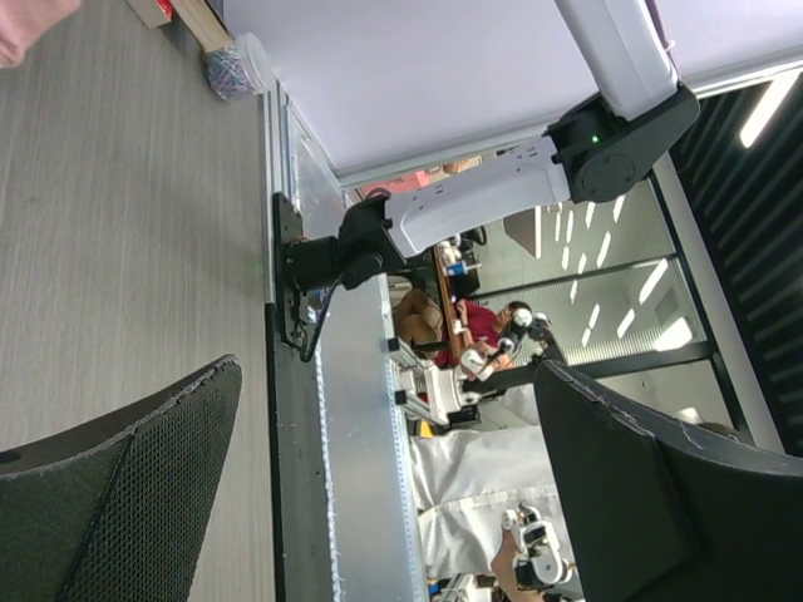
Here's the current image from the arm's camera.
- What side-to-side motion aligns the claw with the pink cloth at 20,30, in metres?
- Left: 0.191m.
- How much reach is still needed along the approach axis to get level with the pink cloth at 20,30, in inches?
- ~7.4in.
